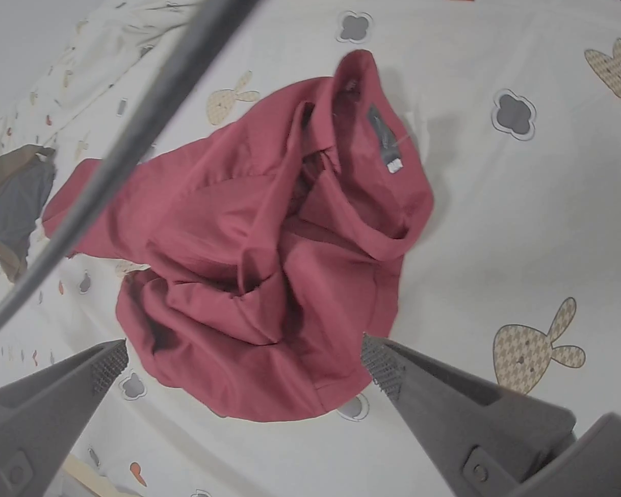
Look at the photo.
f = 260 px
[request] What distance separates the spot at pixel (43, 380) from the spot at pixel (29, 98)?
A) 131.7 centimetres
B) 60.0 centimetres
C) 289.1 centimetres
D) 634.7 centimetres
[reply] A) 131.7 centimetres
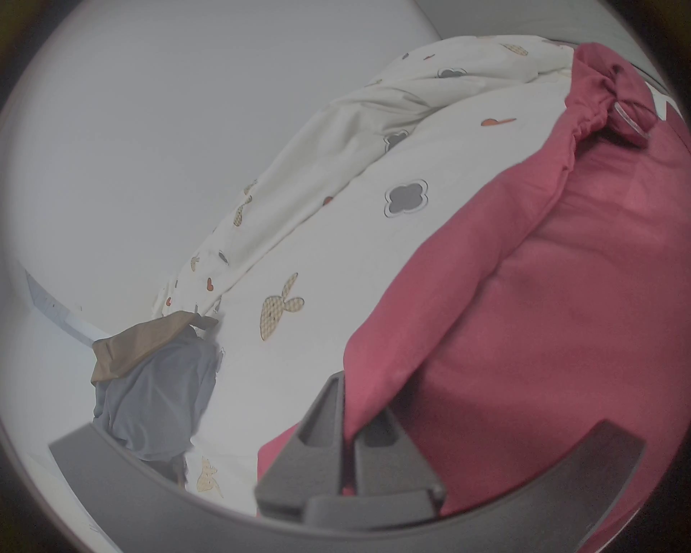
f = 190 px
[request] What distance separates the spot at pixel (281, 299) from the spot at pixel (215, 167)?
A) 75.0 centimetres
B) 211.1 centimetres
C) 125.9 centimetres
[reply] A) 75.0 centimetres
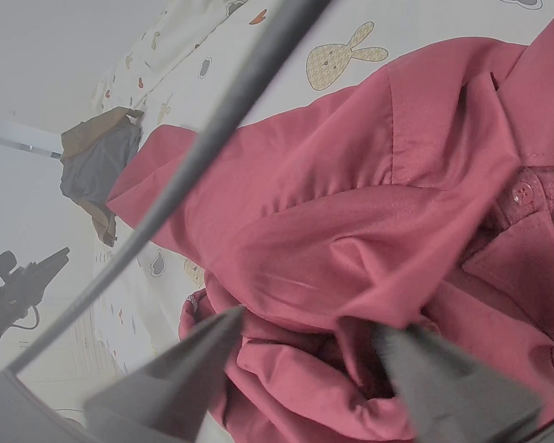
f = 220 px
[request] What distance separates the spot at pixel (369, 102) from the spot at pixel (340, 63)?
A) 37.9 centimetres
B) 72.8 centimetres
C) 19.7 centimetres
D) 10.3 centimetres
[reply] D) 10.3 centimetres
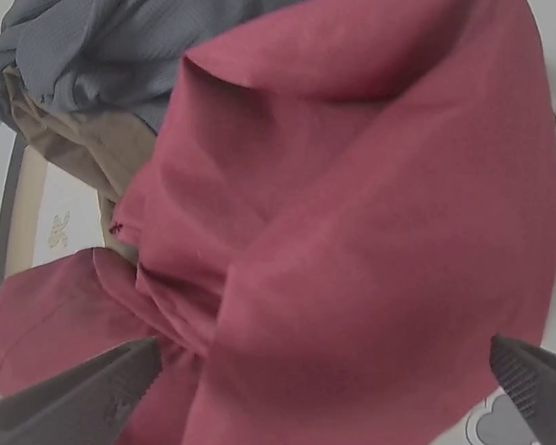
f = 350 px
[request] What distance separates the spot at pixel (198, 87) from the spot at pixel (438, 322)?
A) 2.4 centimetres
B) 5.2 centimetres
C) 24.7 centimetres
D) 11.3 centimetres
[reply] D) 11.3 centimetres
